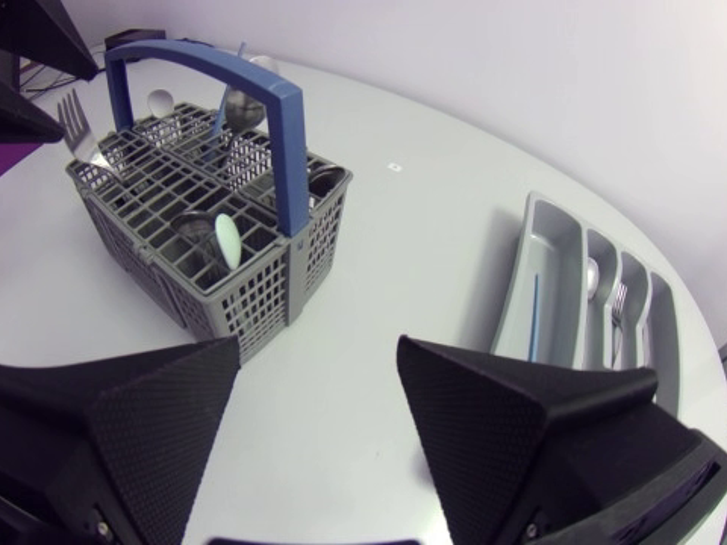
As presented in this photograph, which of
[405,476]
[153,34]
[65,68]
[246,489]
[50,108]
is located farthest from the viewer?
[153,34]

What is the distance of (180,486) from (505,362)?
0.275 feet

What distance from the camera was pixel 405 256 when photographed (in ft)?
1.23

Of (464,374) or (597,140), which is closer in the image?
(464,374)

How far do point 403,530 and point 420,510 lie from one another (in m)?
0.02

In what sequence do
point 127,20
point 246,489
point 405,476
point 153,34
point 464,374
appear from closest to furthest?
point 464,374 < point 246,489 < point 405,476 < point 153,34 < point 127,20

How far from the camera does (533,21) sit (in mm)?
435

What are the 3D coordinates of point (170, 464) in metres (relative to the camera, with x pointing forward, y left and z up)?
(0.061, 0.042, -0.045)

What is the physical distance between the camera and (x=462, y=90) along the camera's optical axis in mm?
597

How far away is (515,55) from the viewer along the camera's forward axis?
498mm

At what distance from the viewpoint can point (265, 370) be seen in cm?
26.9

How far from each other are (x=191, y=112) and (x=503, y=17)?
55.2cm

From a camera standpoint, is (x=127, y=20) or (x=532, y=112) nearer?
(x=532, y=112)

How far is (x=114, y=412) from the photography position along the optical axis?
43 mm

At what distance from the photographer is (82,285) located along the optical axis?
0.27 meters

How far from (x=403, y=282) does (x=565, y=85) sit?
19.85 inches

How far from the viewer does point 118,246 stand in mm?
237

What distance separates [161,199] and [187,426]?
190mm

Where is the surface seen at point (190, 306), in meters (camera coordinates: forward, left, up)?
(0.204, 0.112, -0.023)

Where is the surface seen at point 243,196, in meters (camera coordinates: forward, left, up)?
(0.218, 0.081, 0.052)

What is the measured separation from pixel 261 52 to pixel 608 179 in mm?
868

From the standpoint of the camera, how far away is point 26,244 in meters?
0.28

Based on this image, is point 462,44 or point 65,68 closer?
point 65,68
